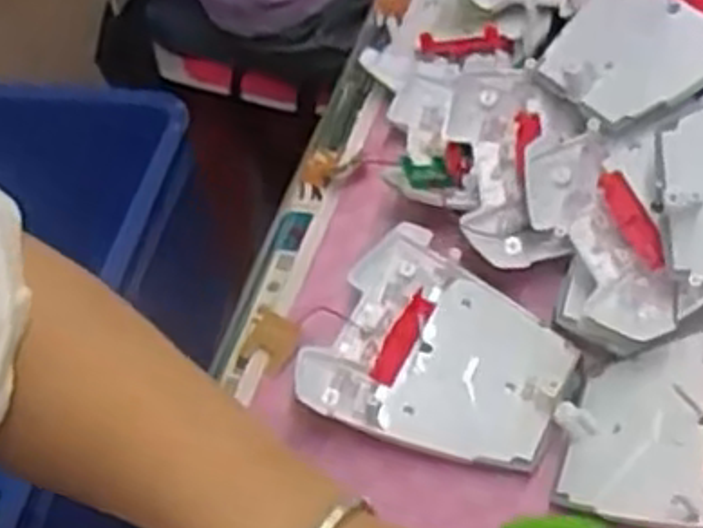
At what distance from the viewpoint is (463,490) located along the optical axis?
0.443m

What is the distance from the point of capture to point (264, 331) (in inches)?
19.59

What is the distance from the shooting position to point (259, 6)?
2.935ft

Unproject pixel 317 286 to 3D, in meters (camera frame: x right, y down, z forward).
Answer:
(-0.016, 0.011, 0.517)

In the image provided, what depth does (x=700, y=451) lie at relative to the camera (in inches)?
15.61

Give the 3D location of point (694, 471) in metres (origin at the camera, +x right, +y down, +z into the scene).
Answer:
(0.127, 0.076, 0.389)

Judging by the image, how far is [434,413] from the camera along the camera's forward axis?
0.448 m

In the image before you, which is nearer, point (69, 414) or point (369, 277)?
point (69, 414)

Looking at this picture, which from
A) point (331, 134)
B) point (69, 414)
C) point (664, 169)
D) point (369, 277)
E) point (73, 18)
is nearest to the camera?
point (69, 414)

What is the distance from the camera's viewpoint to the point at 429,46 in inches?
22.93

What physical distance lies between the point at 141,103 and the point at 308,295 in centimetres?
46.2

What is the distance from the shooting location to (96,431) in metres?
0.386

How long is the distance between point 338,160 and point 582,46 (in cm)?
14.1

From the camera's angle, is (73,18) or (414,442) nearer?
(414,442)

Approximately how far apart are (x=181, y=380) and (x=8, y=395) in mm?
62

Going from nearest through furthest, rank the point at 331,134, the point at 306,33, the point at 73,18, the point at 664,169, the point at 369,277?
1. the point at 664,169
2. the point at 369,277
3. the point at 331,134
4. the point at 306,33
5. the point at 73,18

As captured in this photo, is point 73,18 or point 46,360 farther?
point 73,18

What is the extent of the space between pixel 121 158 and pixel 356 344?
50.1 centimetres

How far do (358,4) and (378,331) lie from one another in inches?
18.19

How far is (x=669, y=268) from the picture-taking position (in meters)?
0.439

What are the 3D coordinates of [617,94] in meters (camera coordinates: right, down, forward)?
(0.118, -0.075, 0.473)

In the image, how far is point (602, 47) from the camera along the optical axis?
1.603ft
